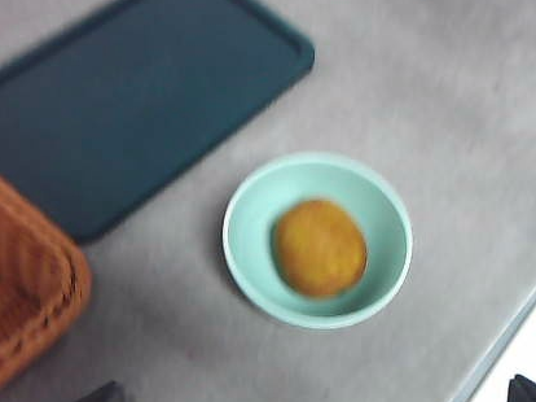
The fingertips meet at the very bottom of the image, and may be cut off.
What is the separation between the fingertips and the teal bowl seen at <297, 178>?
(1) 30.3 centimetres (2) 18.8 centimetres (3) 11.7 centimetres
1
